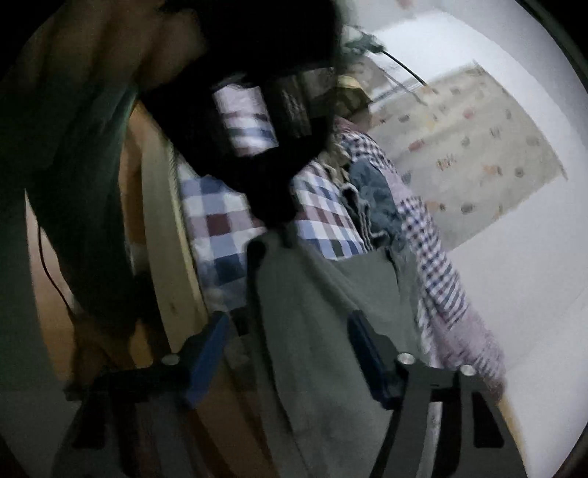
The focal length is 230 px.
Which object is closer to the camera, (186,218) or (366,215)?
(186,218)

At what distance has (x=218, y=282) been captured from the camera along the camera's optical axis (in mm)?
197

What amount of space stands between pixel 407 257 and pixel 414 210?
2.047 ft

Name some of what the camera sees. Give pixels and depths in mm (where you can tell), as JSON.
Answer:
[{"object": "green garment", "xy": [312, 312]}, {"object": "patterned curtain", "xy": [459, 147], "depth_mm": 1152}]

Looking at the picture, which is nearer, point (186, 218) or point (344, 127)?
point (186, 218)

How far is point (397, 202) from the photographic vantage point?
96.9cm

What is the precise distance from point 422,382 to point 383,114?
1939mm

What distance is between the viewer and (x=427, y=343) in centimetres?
68.3

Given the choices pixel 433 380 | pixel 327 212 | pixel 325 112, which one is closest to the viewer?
pixel 433 380

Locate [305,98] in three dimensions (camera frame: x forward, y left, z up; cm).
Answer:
(8.2, -0.7, 6.8)

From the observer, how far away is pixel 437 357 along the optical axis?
2.656 feet

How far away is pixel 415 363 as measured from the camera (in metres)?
0.070

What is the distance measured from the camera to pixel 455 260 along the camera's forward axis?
1221 millimetres

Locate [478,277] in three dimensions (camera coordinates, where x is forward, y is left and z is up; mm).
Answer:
(1120, -1262, -153)

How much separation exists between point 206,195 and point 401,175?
5.130 feet

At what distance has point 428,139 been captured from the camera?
1.277 meters

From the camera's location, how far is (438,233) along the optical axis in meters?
1.188
